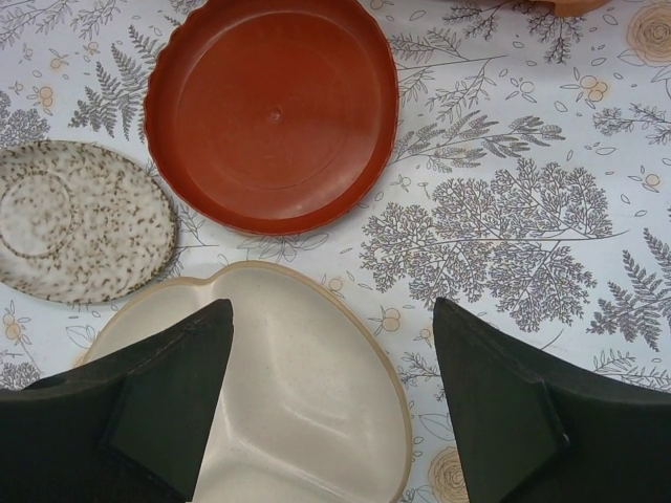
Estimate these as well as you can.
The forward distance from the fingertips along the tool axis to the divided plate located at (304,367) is 3.1 cm.
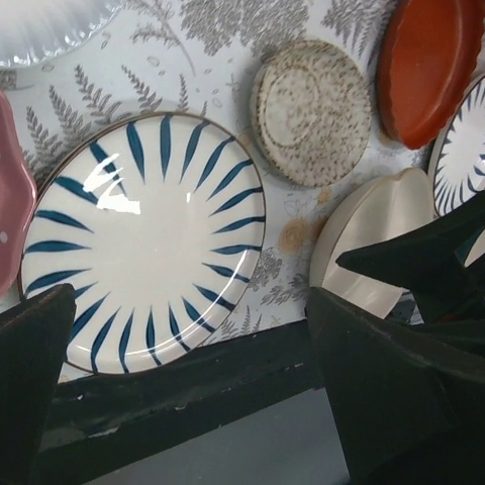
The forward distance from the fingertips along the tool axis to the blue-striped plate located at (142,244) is 10.6 cm.
